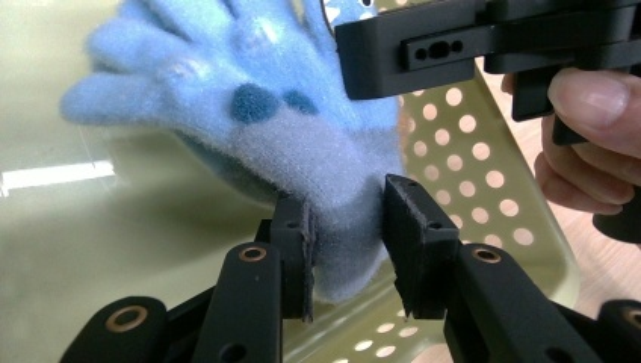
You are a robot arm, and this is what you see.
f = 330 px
distance between the basket wall seen at 484,174 and point 38,274	196 mm
dist point 567,173 to the blue glove seen at 250,120	134 mm
the blue glove seen at 250,120 camera depth	80 mm
distance camera to the basket wall seen at 484,174	162 mm
range offset point 567,173 behind point 466,74	37 mm
distance from camera to point 510,273	61 mm
point 129,89 distance from point 510,273	94 mm
point 73,251 depth from viewpoint	132 mm
